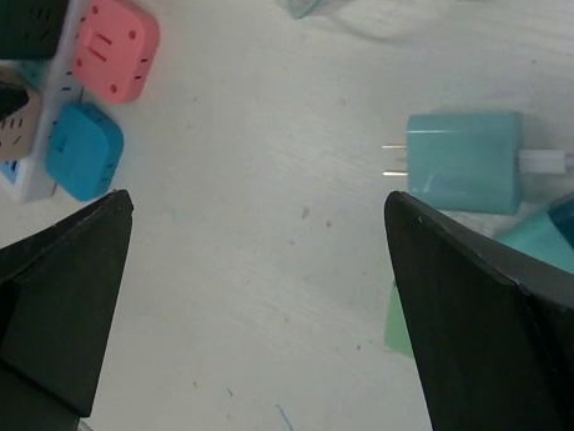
If objects are stored in an array ordered by image column, with index 0 at the left, which gets index 0: the pink plastic plug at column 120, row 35 or the dark green cube adapter?
A) the dark green cube adapter B) the pink plastic plug
A

Which side of the long white plastic power strip, left or right in the camera view, faces away from the pink plastic plug?
A) left B) right
A

Does a band rising from the image's bottom edge touch the long white plastic power strip before it touches the dark green cube adapter?
A) yes B) no
A

